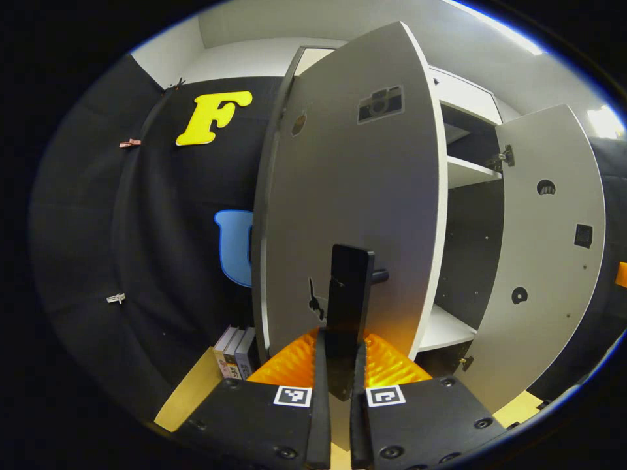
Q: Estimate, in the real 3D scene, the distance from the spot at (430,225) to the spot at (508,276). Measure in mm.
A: 402
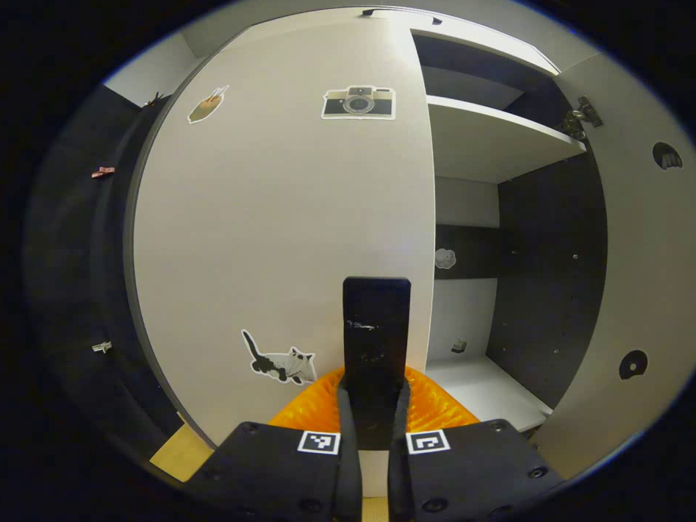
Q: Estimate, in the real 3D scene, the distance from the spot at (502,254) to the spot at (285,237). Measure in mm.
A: 455
